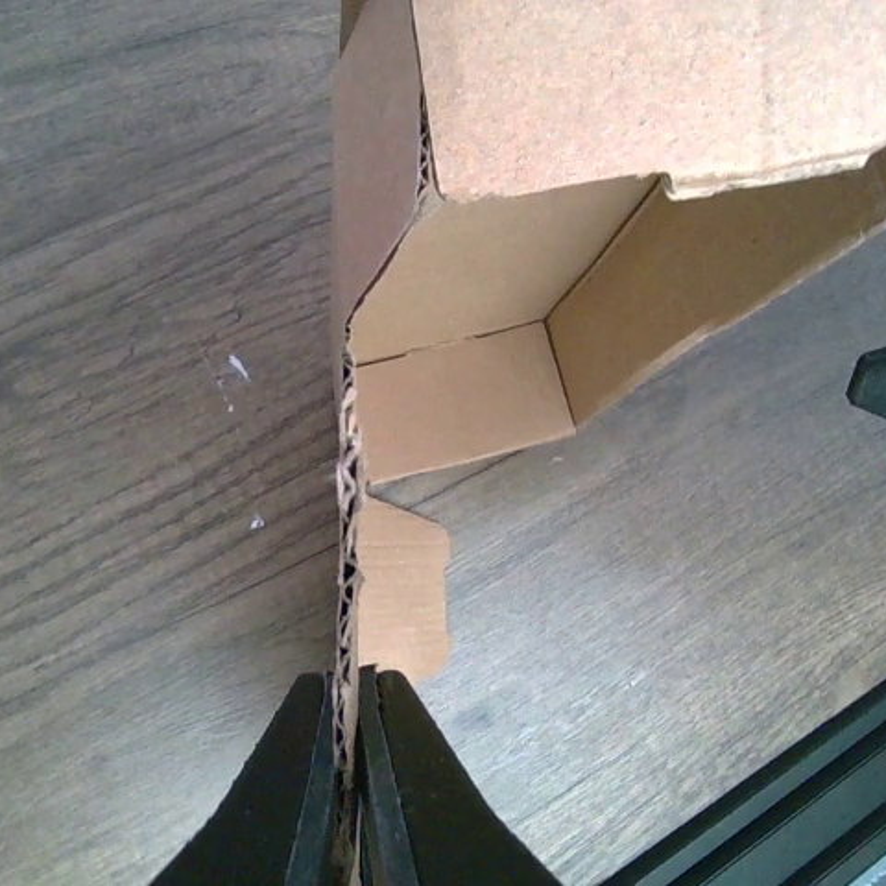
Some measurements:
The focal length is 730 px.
Along the gripper's pointing direction, the brown box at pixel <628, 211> lies ahead of the fingertips by 0.152 meters.
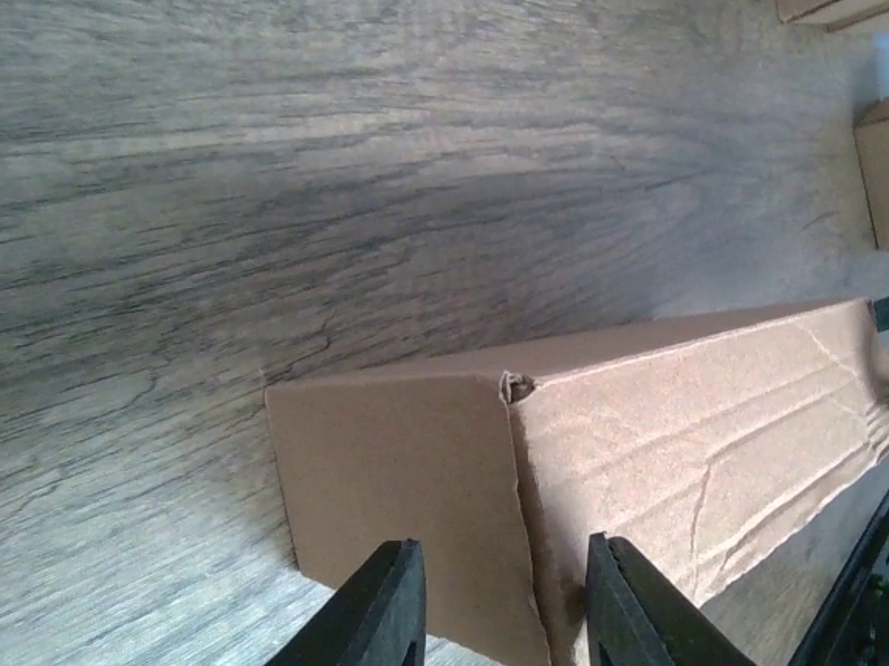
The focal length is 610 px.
Along the gripper's pointing direction, the box at pixel <693, 437> lies ahead of the fingertips by 0.034 meters.
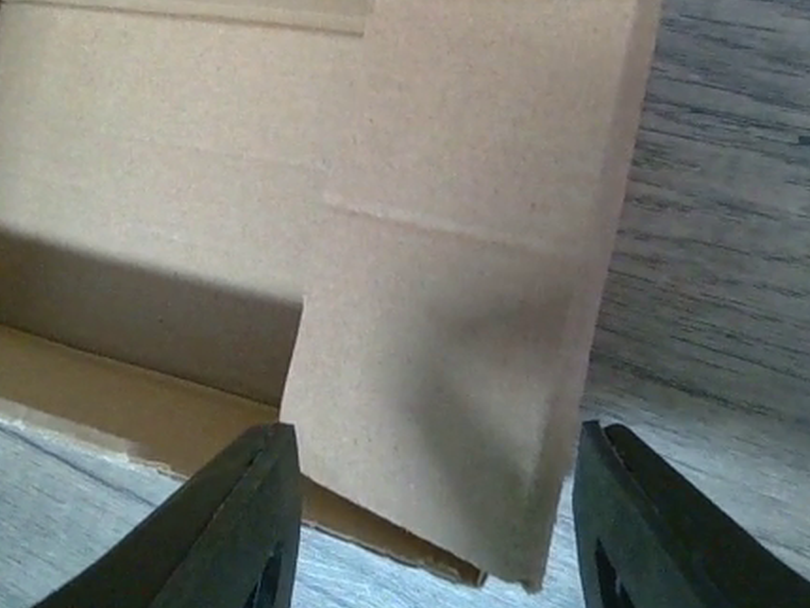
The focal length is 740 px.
Along the gripper's pointing direction, the box at pixel <85, 229> lies ahead of the fingertips by 0.101 meters.
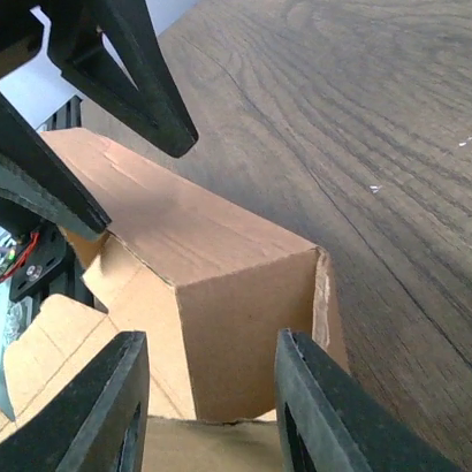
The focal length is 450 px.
Along the gripper's pointing direction, the box at pixel <189, 269> lies ahead of the fingertips by 0.029 meters.
